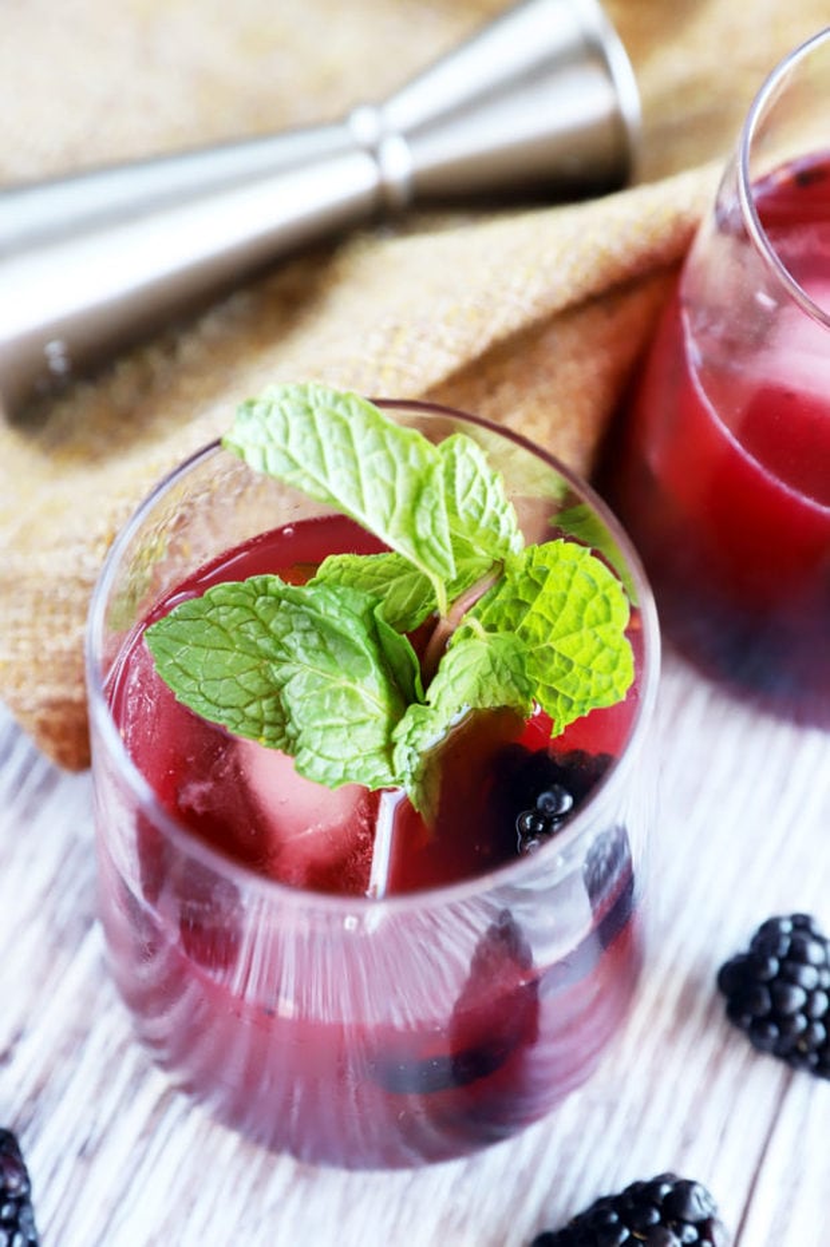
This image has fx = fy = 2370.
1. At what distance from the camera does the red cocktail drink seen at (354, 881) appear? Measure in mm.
333
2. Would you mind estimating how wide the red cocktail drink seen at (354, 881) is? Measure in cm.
8.5
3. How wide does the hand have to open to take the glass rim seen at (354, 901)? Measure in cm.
7.6
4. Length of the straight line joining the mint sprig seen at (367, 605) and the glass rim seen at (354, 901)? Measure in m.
0.050
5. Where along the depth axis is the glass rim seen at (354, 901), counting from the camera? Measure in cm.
30.9
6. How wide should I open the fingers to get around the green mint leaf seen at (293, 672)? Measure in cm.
2.4
